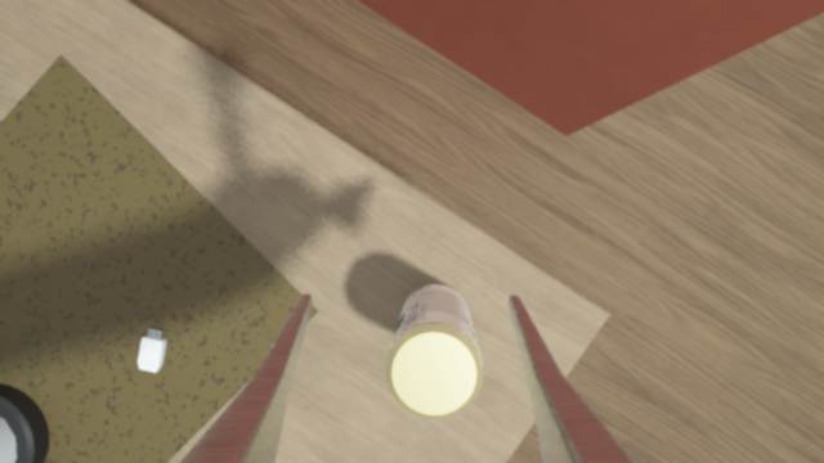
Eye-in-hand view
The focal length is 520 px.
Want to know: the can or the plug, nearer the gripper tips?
the can

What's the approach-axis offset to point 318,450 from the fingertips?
140 mm

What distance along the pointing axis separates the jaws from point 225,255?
210 mm

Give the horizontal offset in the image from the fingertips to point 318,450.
75 mm left

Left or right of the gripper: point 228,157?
left

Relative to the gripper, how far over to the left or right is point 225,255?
148 mm left

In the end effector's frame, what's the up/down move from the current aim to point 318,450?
251 mm down

